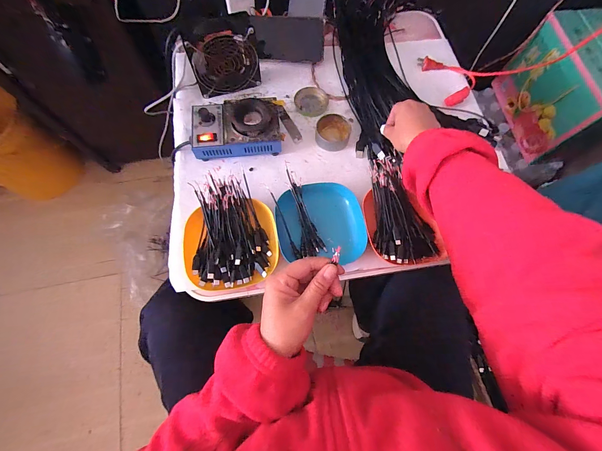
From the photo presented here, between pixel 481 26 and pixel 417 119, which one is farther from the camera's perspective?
pixel 481 26

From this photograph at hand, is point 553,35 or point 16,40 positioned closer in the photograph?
point 16,40

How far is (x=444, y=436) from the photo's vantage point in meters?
0.207

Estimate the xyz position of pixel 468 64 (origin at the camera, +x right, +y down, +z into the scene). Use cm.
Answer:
(50.3, -48.2, 82.8)

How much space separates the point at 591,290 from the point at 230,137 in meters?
0.472

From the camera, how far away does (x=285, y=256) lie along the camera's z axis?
1.389 feet

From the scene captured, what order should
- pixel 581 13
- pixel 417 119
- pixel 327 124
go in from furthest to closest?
1. pixel 581 13
2. pixel 327 124
3. pixel 417 119

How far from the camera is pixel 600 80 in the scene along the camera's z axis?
2.144 ft

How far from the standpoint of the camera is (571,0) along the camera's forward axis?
2.298 feet

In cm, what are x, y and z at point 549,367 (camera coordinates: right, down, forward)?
(20.1, 11.5, 22.3)

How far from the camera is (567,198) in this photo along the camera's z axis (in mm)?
620

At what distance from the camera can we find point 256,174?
0.487 meters

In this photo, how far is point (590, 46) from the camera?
26.89 inches

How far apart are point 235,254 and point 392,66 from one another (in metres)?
0.505

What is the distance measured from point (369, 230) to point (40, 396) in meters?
1.132

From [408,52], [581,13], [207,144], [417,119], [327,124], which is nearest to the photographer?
[417,119]

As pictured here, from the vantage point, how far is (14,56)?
650 mm

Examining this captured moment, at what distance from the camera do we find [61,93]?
77.7 centimetres

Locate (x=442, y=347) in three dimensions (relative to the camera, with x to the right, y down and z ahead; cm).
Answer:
(24.1, 20.9, 47.2)

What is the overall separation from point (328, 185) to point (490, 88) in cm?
86.1

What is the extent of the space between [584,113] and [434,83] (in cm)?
42.7

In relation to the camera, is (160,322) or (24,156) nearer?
(160,322)

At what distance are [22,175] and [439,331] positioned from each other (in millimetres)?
1181
